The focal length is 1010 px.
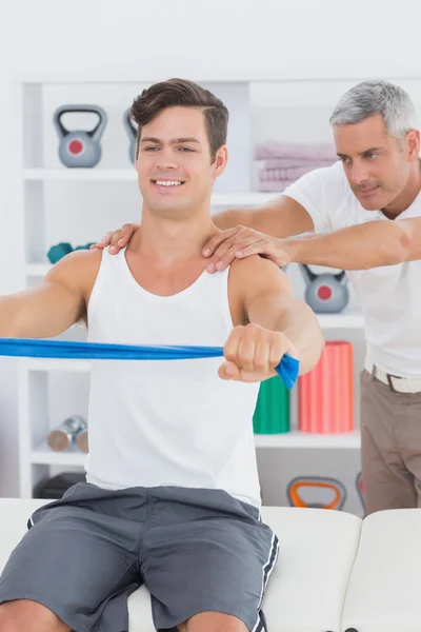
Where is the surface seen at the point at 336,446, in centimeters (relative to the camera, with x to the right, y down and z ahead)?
(47, 49, 377)

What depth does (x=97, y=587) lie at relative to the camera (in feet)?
5.87

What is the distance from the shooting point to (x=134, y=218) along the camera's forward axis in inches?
165

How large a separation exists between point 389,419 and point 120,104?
201 centimetres

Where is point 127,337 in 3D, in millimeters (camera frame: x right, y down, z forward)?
(-167, 44, 2039)

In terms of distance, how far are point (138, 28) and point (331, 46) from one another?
0.78m

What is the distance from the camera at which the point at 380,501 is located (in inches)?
112

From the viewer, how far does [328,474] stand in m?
4.25

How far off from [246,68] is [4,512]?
229 centimetres

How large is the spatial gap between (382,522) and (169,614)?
0.79 meters

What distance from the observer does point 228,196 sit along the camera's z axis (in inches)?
145

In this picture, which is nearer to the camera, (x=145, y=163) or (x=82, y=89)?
(x=145, y=163)

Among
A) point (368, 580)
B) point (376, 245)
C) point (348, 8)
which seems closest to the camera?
point (368, 580)

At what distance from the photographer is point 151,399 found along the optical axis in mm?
1973

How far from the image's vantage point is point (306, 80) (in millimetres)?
3643

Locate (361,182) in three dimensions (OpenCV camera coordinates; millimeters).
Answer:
(377, -332, 2510)

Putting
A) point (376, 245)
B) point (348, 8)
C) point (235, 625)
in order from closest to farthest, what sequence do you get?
point (235, 625) < point (376, 245) < point (348, 8)

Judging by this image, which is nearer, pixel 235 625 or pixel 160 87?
pixel 235 625

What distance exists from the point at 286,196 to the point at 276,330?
1.03m

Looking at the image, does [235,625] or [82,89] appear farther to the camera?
[82,89]

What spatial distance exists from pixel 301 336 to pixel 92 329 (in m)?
0.51

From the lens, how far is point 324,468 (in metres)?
4.26

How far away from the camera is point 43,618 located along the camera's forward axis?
170 cm
